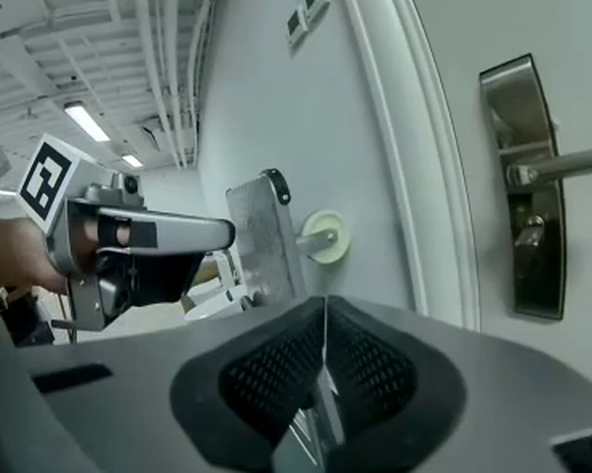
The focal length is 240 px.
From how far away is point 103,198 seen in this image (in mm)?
176

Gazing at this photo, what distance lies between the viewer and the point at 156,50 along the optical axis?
4.573ft

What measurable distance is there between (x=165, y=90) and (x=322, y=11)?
7.943 ft

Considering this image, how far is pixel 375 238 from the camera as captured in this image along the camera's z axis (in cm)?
51.3

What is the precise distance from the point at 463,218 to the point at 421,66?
24.0 cm

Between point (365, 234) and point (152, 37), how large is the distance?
196.4 centimetres

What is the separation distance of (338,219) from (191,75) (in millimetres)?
2104

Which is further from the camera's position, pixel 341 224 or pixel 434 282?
pixel 341 224

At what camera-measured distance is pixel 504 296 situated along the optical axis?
0.284 meters

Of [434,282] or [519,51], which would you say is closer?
[519,51]

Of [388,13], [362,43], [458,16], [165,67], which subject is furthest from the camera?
[165,67]

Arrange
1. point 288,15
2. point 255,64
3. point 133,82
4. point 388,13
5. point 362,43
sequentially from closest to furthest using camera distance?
1. point 388,13
2. point 362,43
3. point 288,15
4. point 255,64
5. point 133,82

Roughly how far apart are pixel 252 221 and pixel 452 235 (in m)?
0.491

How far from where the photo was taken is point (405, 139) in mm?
332

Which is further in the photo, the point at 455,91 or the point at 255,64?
the point at 255,64

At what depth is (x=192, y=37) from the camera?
125.9 cm

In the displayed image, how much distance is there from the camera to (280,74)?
66.8 cm

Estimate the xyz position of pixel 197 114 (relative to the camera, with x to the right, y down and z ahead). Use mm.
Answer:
(-1385, -1600, 2910)

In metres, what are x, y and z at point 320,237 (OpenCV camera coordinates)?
(0.055, 0.003, 0.538)

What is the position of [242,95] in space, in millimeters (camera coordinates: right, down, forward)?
(-292, -708, 1085)

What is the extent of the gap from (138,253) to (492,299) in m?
0.439

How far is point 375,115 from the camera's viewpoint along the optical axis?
392 mm

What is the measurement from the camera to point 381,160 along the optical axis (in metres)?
0.419
